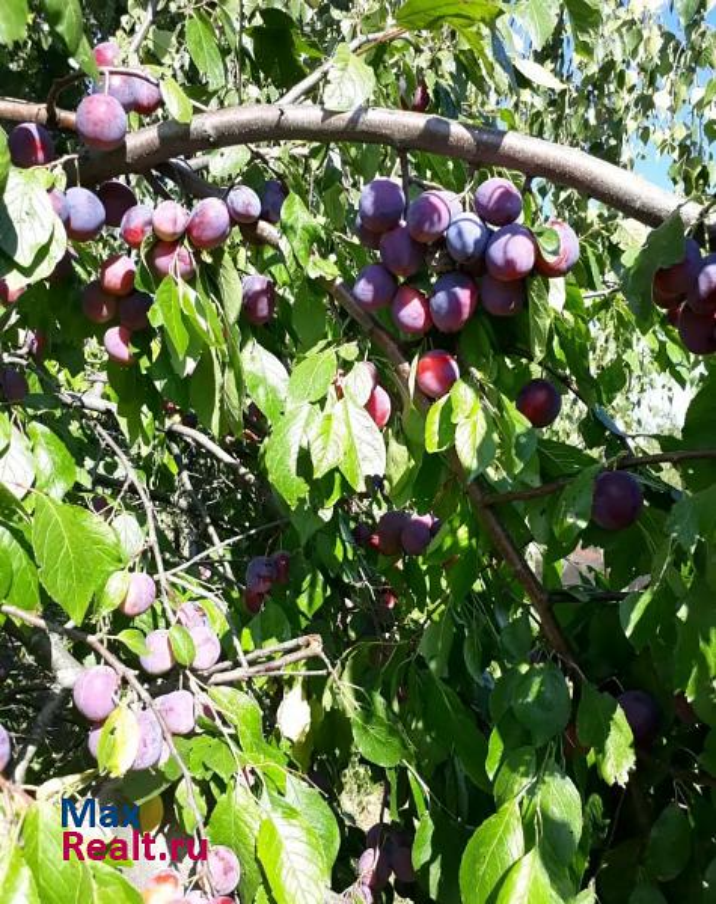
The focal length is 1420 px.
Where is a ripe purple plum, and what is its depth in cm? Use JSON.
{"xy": [677, 277], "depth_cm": 89.3}
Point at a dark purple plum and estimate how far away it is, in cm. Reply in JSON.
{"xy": [617, 500], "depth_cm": 96.6}
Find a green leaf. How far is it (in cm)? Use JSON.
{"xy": [73, 553], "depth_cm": 92.8}
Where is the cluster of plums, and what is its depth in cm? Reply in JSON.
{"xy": [462, 258], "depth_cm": 93.0}
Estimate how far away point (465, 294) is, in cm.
93.7
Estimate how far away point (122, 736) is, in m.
0.976
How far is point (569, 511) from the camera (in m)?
0.920
